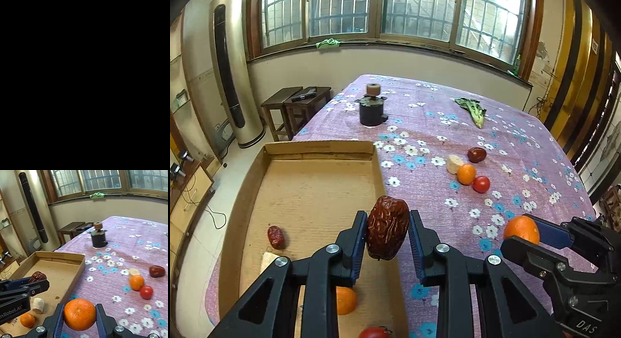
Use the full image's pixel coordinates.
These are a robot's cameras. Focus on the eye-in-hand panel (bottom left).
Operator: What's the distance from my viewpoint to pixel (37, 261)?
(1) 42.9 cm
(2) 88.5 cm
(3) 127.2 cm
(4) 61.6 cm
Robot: (1)
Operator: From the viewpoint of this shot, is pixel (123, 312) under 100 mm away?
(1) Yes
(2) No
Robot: (2)
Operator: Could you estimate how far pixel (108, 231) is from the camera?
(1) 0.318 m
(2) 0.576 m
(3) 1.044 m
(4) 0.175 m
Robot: (2)
